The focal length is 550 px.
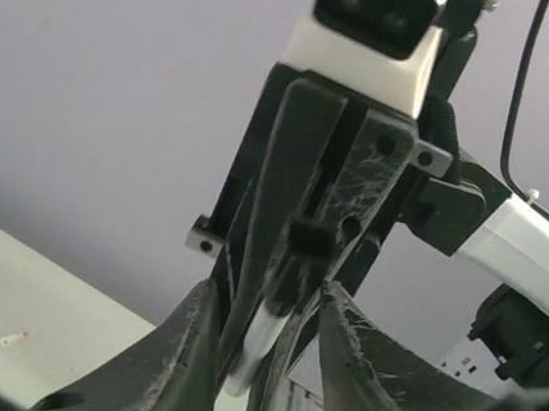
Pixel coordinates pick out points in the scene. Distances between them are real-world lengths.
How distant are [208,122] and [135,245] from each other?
225mm

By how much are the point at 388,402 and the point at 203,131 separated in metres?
0.73

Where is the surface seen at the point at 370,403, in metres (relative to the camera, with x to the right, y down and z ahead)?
(0.012, 0.026, 0.070)

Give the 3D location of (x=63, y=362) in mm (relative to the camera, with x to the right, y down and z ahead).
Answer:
(-253, 189, 652)

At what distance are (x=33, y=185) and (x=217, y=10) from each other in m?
0.38

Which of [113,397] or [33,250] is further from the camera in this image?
[33,250]

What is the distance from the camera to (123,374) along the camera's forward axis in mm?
83

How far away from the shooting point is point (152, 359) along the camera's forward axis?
0.09 m

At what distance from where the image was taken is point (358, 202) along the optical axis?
20.3cm

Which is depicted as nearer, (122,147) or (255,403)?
(255,403)

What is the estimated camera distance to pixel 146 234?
83.3 cm

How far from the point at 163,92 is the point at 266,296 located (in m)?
0.63

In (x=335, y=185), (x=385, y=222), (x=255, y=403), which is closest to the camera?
(x=255, y=403)

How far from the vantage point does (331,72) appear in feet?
0.70

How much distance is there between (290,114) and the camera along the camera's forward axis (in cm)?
20.1

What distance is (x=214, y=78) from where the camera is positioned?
75.0cm

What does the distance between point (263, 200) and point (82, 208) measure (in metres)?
0.69

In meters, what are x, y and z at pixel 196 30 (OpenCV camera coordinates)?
(-0.102, -0.230, 0.731)

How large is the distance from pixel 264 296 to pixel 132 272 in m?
0.71

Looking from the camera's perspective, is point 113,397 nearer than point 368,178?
Yes

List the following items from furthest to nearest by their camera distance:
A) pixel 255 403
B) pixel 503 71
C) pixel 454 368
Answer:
pixel 503 71, pixel 454 368, pixel 255 403

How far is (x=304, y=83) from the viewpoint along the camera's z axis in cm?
20.0

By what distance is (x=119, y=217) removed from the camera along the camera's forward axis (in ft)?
2.72
